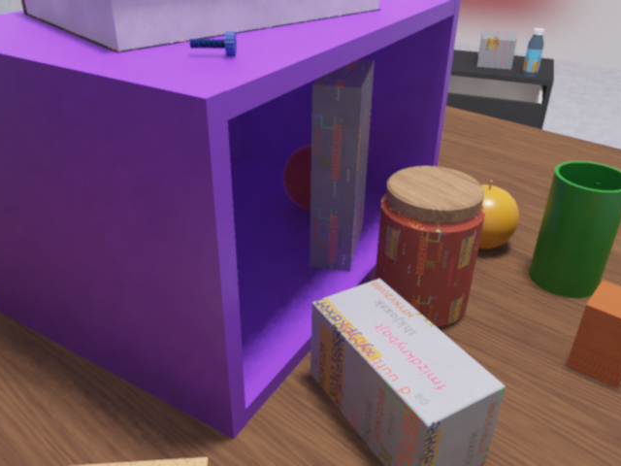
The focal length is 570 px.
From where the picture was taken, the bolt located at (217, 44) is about 340 millimeters away.
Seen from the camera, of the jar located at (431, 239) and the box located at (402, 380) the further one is the jar.
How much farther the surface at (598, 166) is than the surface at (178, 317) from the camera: 169 millimeters.
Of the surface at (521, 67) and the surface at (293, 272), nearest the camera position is the surface at (293, 272).
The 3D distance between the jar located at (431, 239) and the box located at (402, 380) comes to 138 millimeters.
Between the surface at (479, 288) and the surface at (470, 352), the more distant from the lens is the surface at (479, 288).
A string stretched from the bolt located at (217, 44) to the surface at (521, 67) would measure 1733 millimeters.
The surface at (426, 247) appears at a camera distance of 456 millimeters.
